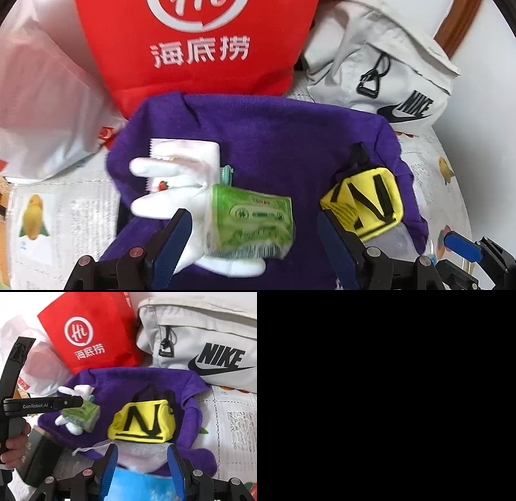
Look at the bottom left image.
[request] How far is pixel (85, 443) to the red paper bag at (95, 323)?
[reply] ~10.3 inches
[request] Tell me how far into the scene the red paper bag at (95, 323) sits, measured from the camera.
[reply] ~10.6 inches
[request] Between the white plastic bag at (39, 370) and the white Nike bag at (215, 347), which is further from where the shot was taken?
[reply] the white plastic bag
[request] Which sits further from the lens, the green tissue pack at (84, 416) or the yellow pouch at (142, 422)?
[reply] the green tissue pack
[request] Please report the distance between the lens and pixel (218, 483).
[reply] ~2.2 inches
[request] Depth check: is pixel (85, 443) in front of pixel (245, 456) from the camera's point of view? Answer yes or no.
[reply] no
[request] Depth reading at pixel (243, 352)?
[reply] ~6.4 inches
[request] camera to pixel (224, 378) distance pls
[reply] ~8.3 inches
